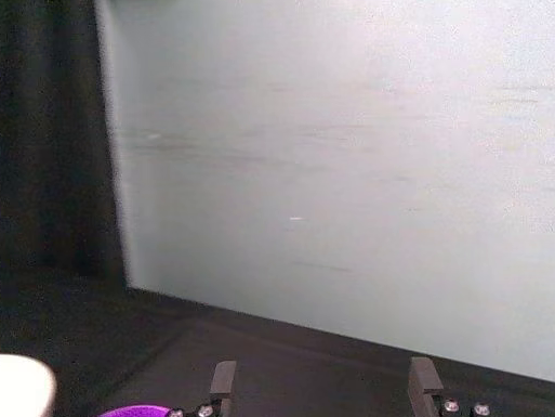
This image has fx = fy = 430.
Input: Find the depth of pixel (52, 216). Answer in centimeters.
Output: 89.7
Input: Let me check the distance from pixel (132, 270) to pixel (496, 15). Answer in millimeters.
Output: 891
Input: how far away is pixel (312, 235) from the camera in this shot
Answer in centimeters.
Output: 80.0
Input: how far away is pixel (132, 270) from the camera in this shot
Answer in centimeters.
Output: 102.5
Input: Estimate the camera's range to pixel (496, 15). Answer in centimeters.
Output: 59.9
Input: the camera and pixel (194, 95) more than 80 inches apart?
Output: no
